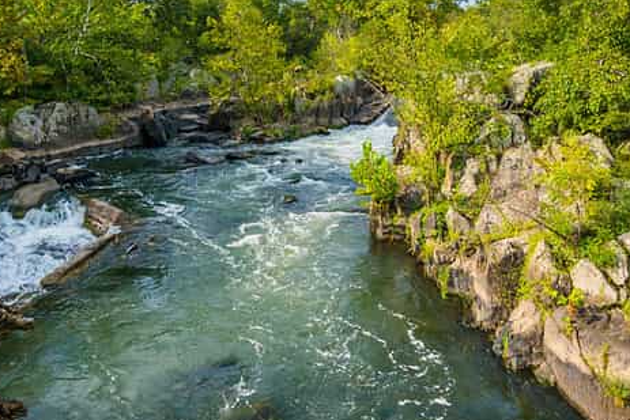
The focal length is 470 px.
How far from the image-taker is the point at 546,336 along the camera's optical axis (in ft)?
30.6

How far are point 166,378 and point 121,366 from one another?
1.03 metres

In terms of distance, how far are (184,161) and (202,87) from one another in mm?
15698

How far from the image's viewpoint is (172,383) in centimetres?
912

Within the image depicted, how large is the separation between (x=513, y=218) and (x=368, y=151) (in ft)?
16.5

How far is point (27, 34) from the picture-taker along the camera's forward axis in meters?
24.0

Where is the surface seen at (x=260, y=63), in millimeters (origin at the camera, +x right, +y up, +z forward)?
(-3930, 10448, 31245)

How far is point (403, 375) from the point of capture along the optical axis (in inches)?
374

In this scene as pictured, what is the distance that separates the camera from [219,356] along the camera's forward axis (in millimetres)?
9855

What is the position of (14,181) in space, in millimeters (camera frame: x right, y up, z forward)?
(-12620, 1316, 18796)

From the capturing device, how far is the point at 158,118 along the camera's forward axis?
28.9 metres

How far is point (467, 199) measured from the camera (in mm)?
13123

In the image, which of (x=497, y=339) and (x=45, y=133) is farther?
(x=45, y=133)

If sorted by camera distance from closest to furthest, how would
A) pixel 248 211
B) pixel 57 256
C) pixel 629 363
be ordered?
1. pixel 629 363
2. pixel 57 256
3. pixel 248 211

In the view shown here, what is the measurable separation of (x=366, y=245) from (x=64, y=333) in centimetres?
841

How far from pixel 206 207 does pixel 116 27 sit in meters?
17.2

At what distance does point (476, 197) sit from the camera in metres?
13.0

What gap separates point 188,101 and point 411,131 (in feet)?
79.5

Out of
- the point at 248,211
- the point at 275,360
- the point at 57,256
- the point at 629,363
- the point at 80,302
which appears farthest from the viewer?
the point at 248,211

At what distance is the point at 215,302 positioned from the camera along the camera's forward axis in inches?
464

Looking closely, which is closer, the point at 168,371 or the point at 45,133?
the point at 168,371

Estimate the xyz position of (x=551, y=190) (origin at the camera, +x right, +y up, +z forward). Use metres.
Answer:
(4.88, 0.53, 10.25)

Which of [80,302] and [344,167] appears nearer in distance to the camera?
[80,302]
